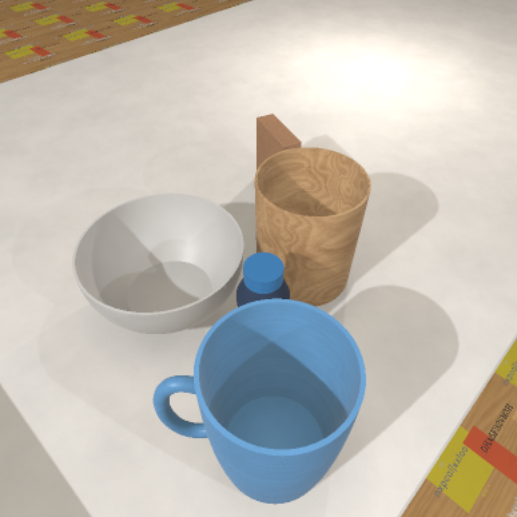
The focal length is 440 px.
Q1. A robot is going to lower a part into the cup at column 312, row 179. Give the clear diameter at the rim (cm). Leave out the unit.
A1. 9.3

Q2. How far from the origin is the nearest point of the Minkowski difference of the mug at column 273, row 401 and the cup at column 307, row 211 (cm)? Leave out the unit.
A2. 8.1

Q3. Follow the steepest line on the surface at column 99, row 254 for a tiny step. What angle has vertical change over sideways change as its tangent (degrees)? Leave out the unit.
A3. 71

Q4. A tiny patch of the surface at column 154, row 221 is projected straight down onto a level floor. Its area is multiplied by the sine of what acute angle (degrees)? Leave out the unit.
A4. 19

